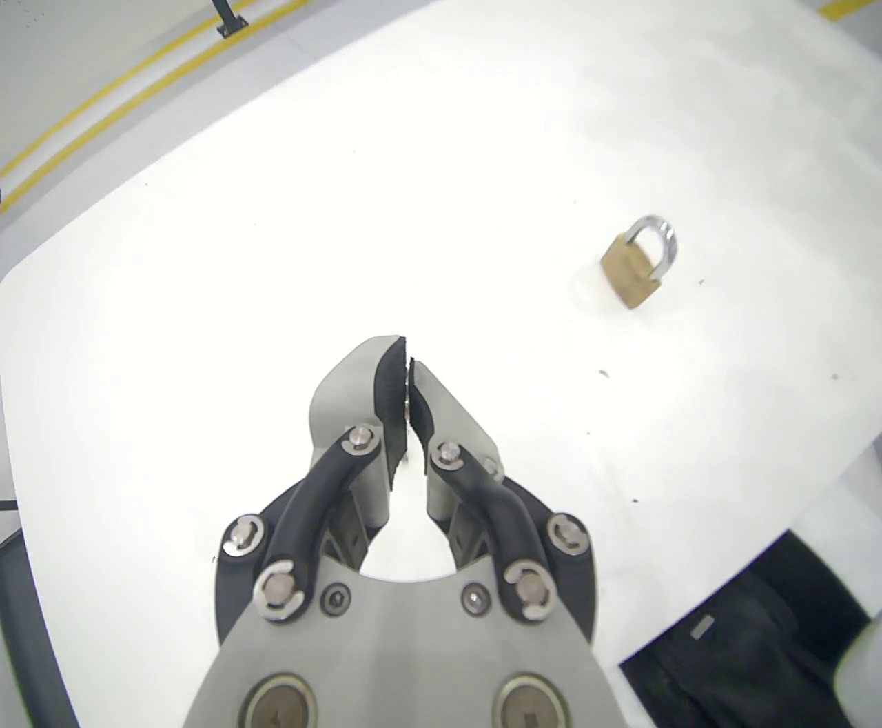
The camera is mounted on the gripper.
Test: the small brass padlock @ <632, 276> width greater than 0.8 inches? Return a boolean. True
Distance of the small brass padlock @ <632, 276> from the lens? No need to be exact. 22 centimetres.
